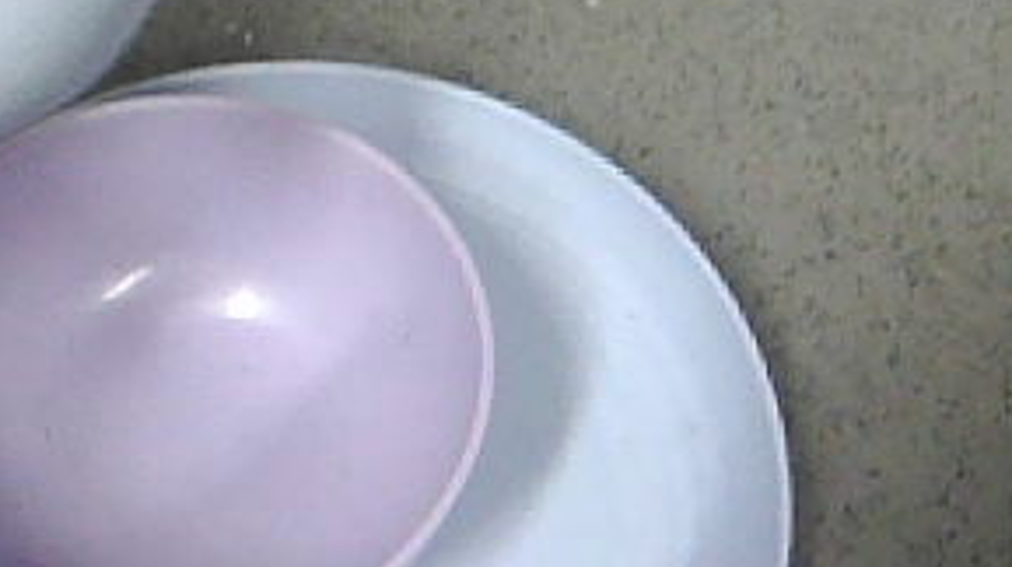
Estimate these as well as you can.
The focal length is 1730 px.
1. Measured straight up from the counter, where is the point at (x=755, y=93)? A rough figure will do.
Its height is 0mm.
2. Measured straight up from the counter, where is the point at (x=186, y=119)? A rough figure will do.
It's 55mm up.
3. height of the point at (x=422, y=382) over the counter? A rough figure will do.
It's 31mm up.
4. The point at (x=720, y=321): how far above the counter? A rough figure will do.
It's 27mm up.
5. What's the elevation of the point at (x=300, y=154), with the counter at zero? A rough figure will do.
It's 51mm up.
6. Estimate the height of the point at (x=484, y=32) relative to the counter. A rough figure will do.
Its height is 0mm.
